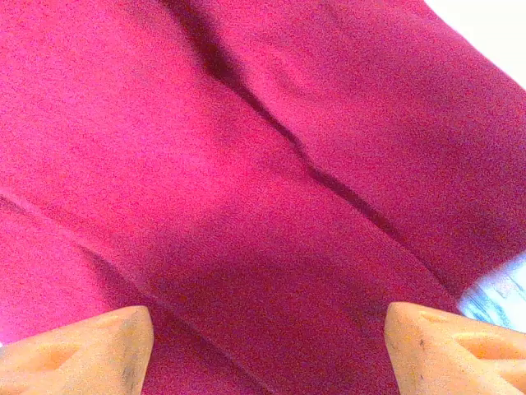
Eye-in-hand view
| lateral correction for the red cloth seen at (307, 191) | 16 millimetres to the right |
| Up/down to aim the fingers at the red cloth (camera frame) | up |
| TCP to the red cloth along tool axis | 44 millimetres |
